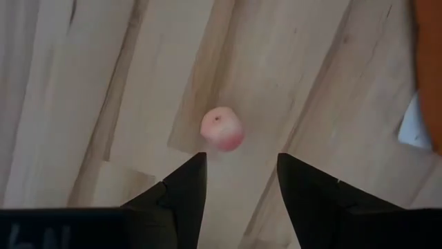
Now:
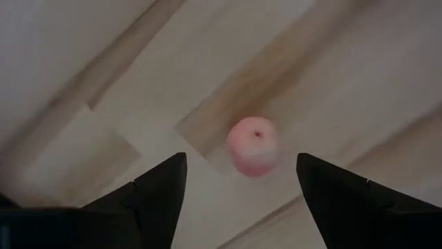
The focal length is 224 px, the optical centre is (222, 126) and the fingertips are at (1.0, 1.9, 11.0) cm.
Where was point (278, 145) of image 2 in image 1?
[237, 119]
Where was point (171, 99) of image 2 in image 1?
[155, 126]
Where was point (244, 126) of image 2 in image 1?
[209, 118]
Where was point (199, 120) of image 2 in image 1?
[180, 131]
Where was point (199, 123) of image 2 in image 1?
[182, 133]
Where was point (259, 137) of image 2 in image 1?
[219, 119]
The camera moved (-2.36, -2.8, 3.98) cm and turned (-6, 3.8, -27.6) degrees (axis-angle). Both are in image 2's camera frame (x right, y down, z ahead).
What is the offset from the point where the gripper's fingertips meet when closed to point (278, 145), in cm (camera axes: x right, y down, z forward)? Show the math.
In image 1: (237, 119)
Lens distortion: small
Without the rotation = (237, 119) rotated by (6, -3.8, 27.6) degrees = (230, 101)
Disparity in x = 230 − 278 = -48 px
Pixels from centre = 230 − 222 = 8 px
Depth = (focal length × move right − pixels from centre × move ahead) ÷ disparity = (224 × (-2.36) − 8 × 3.98) ÷ (-48) = (-528.64 − 31.84) ÷ (-48) = -560.48 ÷ (-48) = 11.7 cm
Right of the camera = (x − centre x) × depth ÷ focal length = (278 − 222) × 11.7 ÷ 224 = 2.9 cm
Down from the camera = (y − centre y) × depth ÷ focal length = (145 − 126) × 11.7 ÷ 224 = 1.0 cm
From the fingertips = (right, down, depth) − fingertips = (2.9, 1.0, 11.7) − (1.0, 1.9, 11.0) = (1.9, -0.9, 0.7) cm
Is that point where the fingertips would close? maybe
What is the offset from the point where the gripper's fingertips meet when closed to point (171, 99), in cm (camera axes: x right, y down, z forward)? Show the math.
In image 1: (155, 126)
Lens distortion: small
Without the rotation = (155, 126) rotated by (6, -3.8, 27.6) degrees = (152, 67)
Disparity in y = 67 − 99 = -32 px
Pixels from centre = 67 − 126 = -59 px
Depth = (focal length × move down − pixels from centre × move ahead) ÷ disparity = (224 × (-2.8) − (-59) × 3.98) ÷ (-32) = (-627.2 − (-234.82)) ÷ (-32) = -392.38 ÷ (-32) = 12.3 cm
Right of the camera = (x − centre x) × depth ÷ focal length = (171 − 222) × 12.3 ÷ 224 = -2.8 cm
Down from the camera = (y − centre y) × depth ÷ focal length = (99 − 126) × 12.3 ÷ 224 = -1.5 cm
From the fingertips = (right, down, depth) − fingertips = (-2.8, -1.5, 12.3) − (1.0, 1.9, 11.0) = (-3.8, -3.4, 1.3) cm
Is that point where the fingertips would close? no
